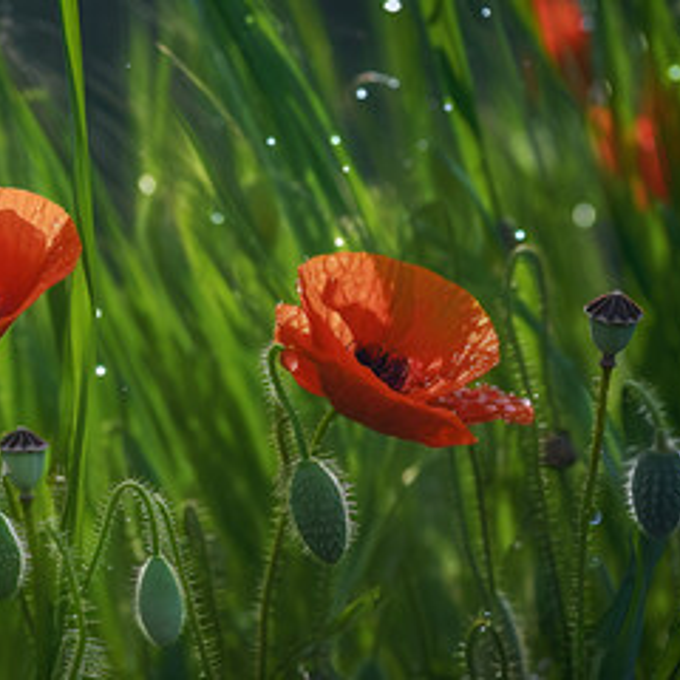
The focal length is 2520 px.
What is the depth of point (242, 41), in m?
0.62
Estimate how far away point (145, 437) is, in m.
0.64
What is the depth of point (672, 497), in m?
0.53
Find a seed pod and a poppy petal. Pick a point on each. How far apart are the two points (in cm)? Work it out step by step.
Seed pod: at (321, 511), depth ≈ 51.9 cm
Poppy petal: at (400, 318), depth ≈ 53.9 cm
Offset in the image plane ≈ 4.4 cm
Depth offset = 53.9 − 51.9 = 2.0 cm
Total distance = √(offset in the image plane² + depth offset²) = √(4.4² + 2.0²) = 4.8 cm
